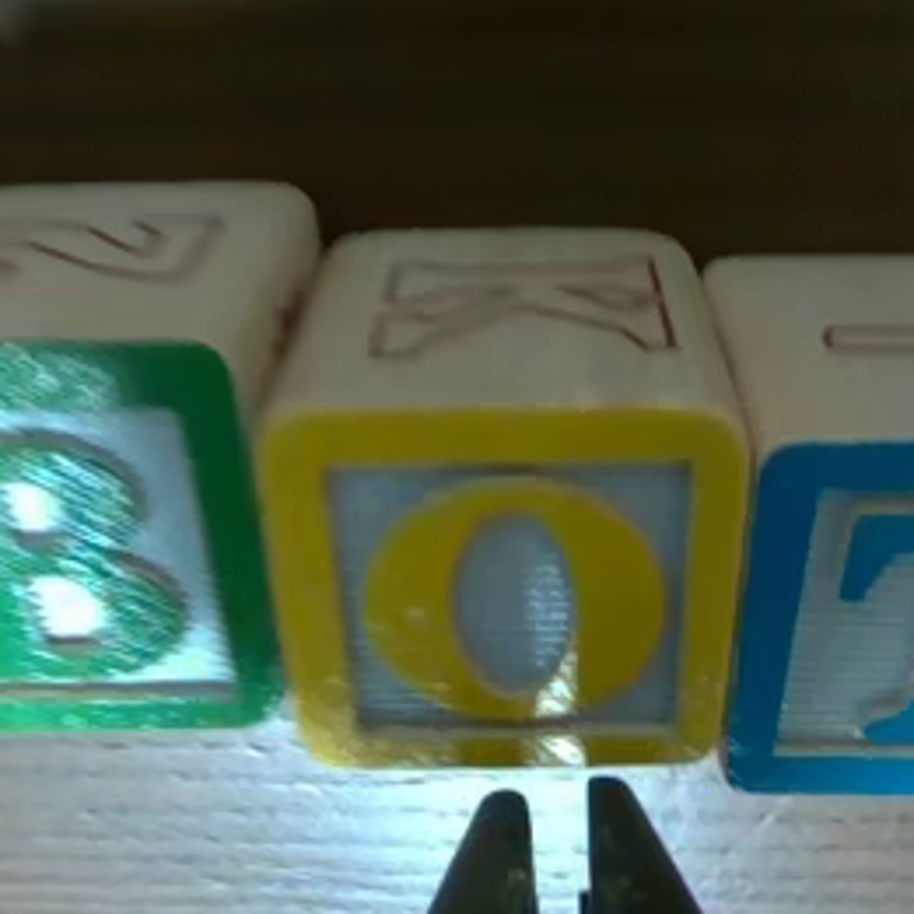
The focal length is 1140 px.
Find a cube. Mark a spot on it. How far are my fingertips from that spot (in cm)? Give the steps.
Where the fingertips would meet: at (522, 884), depth ≈ 9.5 cm
Cube: at (1, 390), depth ≈ 6.6 cm
Ahead = object depth − fingertip depth = 6.6 − 9.5 = -2.9 cm
Right of the fingertips ≈ -3.0 cm
Down from the fingertips ≈ -3.9 cm
Distance = √(ahead² + right² + down²) = √((-2.9)² + (-3.0)² + (-3.9)²) = 5.7 cm
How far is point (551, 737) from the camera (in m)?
0.077
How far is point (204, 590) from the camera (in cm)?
7.3
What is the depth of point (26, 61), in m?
0.086
